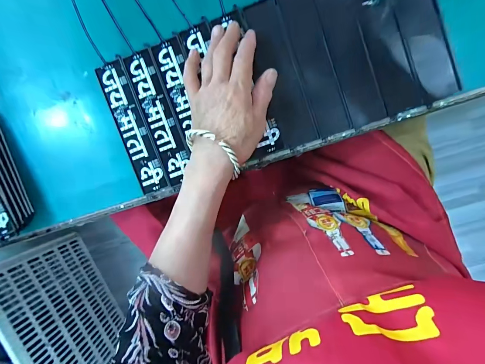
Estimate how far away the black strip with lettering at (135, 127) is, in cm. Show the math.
Edges: (107, 63), (157, 190)
True size ~ 17.6 cm
Apparent size = sqrt((157 - 107)**2 + (190 - 63)**2) = 136 px
Focal length ~ 240 px
Distance = focal length * true size / apparent size = 240 * 17.6 / 136 = 31.1 cm
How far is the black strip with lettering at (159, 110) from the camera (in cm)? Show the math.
Edges: (133, 54), (181, 179)
True size ~ 17.0 cm
Apparent size = sqrt((181 - 133)**2 + (179 - 54)**2) = 134 px
Distance = focal length * true size / apparent size = 240 * 17.0 / 134 = 30.4 cm
